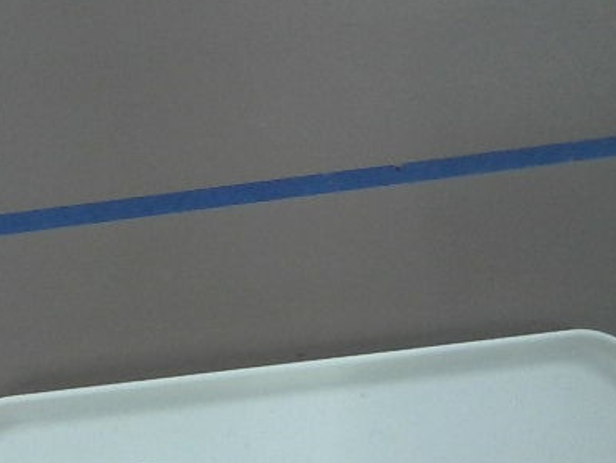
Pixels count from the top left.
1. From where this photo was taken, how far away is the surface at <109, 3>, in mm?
338
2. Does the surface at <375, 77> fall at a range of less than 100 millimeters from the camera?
No.
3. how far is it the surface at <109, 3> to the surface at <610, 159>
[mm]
239
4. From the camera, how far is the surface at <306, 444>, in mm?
300
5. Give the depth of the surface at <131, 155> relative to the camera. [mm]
323
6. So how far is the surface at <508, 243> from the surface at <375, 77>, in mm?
95
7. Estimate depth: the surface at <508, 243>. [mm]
325
